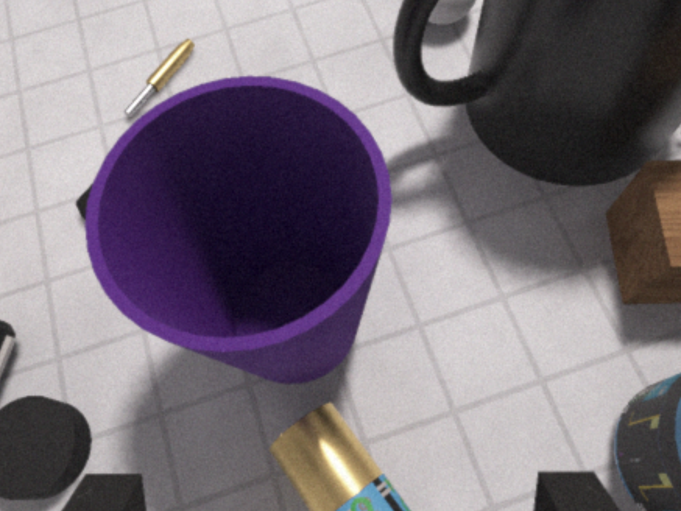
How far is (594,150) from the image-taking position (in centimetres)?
21.2

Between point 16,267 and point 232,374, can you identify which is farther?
point 16,267

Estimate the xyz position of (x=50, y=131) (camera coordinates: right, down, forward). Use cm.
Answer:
(-13.2, -5.6, 26.4)

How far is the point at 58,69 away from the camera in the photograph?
0.28 meters

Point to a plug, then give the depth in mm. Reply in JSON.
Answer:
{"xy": [162, 75], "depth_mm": 264}

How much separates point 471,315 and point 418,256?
0.03 meters

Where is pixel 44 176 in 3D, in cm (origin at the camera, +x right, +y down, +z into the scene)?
(-13.0, -3.5, 25.4)

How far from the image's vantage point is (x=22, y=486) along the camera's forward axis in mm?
191

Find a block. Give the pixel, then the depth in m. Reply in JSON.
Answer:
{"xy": [678, 232], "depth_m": 0.184}

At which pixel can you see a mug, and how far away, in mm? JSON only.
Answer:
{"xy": [578, 64], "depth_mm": 179}

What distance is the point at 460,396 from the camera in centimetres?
20.6

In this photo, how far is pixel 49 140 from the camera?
262 mm

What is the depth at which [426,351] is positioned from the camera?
0.700 feet

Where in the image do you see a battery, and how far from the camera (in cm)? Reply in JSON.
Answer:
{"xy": [346, 491], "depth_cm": 17.2}

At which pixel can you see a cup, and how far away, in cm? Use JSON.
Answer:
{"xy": [243, 225], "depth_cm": 19.6}

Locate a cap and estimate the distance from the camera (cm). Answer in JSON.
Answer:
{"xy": [33, 449], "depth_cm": 19.5}

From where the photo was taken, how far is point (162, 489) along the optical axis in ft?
0.66

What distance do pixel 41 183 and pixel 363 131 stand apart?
0.18m

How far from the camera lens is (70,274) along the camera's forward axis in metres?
0.23

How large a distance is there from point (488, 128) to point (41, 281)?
193 mm

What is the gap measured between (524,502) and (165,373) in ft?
0.45
